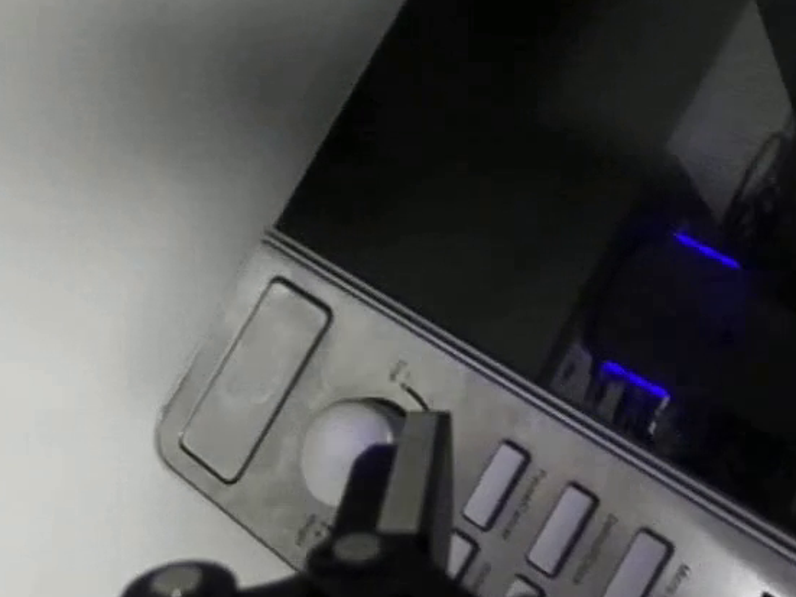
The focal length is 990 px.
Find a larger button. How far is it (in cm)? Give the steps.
Location: (231, 417)
Endpoints: (205, 465), (302, 294)
Size in pixels = √((302 - 205)² + (465 - 294)²) = 197 px
True size ≈ 5.8 cm
Distance from the camera = focal length · true size / size in pixels = 990 · 5.8 / 197 = 29.1 cm
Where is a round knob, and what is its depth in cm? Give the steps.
Location: (328, 445)
Endpoints: (305, 483), (378, 401)
Size in pixels = √((378 - 305)² + (483 - 401)²) = 110 px
True size ≈ 2.9 cm
Distance from the camera = focal length · true size / size in pixels = 990 · 2.9 / 110 = 26.1 cm
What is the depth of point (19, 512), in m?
0.30
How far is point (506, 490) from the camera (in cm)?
25.4
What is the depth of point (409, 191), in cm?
28.8
